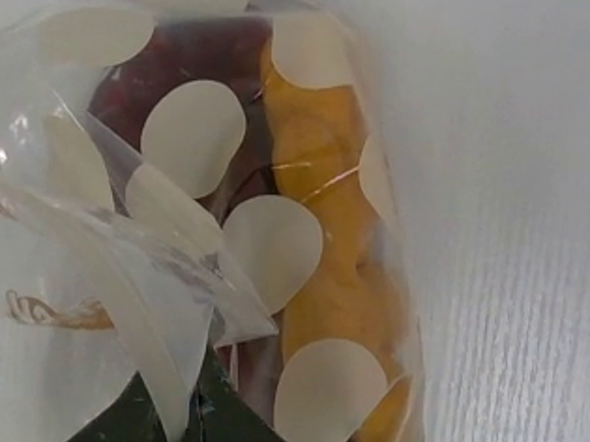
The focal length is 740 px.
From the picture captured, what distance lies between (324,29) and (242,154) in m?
0.047

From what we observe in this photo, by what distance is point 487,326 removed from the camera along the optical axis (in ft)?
0.850

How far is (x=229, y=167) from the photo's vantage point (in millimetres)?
203

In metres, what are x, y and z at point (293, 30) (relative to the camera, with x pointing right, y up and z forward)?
(-0.001, 0.055, 0.217)

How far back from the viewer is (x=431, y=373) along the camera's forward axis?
25.9cm

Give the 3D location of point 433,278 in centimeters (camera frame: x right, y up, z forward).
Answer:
(4.7, -2.0, 26.1)

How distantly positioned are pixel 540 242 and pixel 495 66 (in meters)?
0.062

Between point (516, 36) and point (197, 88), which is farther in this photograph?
point (516, 36)

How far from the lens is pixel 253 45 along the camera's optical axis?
0.213 meters

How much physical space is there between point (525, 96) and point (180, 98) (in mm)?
125

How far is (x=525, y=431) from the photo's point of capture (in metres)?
0.256

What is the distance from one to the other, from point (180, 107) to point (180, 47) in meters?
0.019

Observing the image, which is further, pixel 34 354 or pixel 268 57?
pixel 34 354

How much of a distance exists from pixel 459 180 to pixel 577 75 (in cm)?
5.2

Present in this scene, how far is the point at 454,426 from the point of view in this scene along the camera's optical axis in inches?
10.14

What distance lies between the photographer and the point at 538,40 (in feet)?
0.870

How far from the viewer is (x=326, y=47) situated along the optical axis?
0.713ft

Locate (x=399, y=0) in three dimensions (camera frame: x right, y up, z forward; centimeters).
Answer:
(3.6, 7.8, 26.9)

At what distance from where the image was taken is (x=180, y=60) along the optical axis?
209 millimetres

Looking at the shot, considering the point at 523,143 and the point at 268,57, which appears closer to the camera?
the point at 268,57

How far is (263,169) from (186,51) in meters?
0.041
